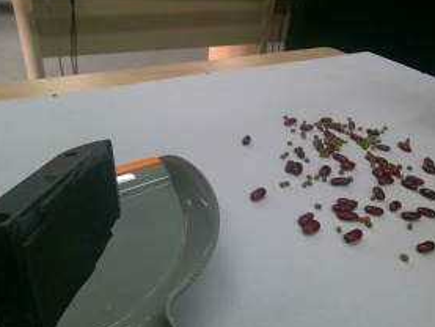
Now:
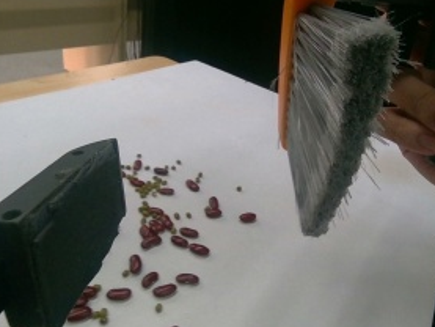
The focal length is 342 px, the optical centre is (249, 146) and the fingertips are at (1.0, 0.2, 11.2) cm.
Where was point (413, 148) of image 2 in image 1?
out of view
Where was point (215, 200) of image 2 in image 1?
[430, 160]
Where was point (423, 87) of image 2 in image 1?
out of view
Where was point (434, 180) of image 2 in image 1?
out of view
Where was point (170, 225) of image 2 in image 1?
[397, 172]
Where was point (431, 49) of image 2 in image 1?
out of view
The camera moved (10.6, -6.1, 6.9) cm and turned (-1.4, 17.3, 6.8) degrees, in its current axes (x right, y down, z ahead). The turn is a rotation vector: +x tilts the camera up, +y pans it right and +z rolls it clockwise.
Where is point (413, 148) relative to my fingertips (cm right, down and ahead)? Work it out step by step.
Same point in image 1: out of view, so can't triangulate
Depth by eye ≈ 18.8 cm
Right of the camera = (x - centre x) × depth / focal length = (413 - 249) × 18.8 / 342 = 9.0 cm
Down from the camera = (y - centre y) × depth / focal length = (148 - 146) × 18.8 / 342 = 0.1 cm
From the fingertips = (right, down, depth) - fingertips = (9.0, 0.1, 18.8) - (1.0, 0.2, 11.2) = (8.0, -0.1, 7.6) cm
Between the fingers? no
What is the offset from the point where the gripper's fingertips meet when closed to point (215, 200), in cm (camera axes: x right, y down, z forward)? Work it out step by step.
Same point in image 1: (430, 160)
Lens distortion: small
Corrected for the turn = (430, 160) rotated by (1.4, -17.3, -6.8) degrees = (313, 137)
Shift in x = 313 - 215 = 98 px
Pixels from centre = 313 - 249 = 64 px
Depth = (focal length × move right - pixels from centre × move ahead) / shift = (342 × 10.6 - 64 × 6.9) / 98 = (3625.2 - 441.6) / 98 = 3183.6 / 98 = 32.5 cm
Right of the camera = (x - centre x) × depth / focal length = (215 - 249) × 32.5 / 342 = -3.2 cm
Down from the camera = (y - centre y) × depth / focal length = (200 - 146) × 32.5 / 342 = 5.1 cm
From the fingertips = (right, down, depth) - fingertips = (-3.2, 5.1, 32.5) - (1.0, 0.2, 11.2) = (-4.2, 4.9, 21.3) cm
Between the fingers? no
